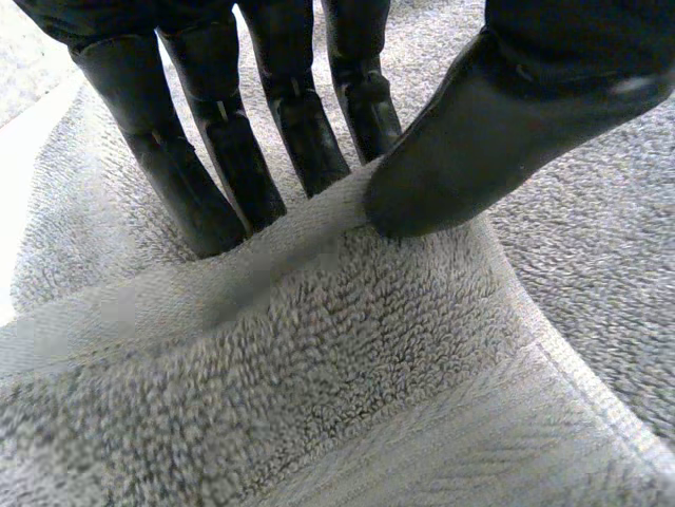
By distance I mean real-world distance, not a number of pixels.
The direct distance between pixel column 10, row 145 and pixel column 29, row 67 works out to 0.106 meters.
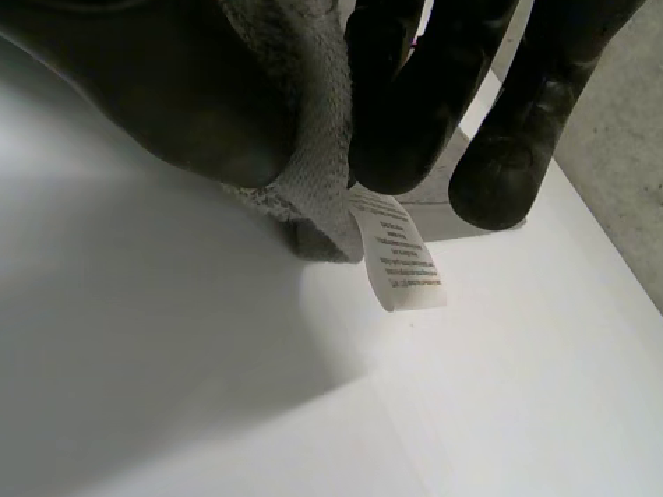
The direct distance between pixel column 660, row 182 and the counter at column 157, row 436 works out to 0.639 meters.
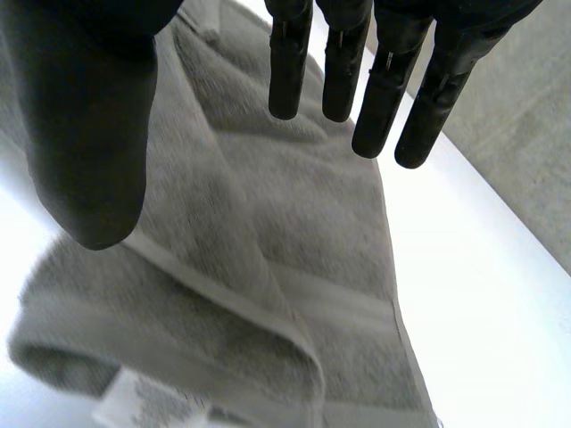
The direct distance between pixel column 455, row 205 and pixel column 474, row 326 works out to 0.210 meters.
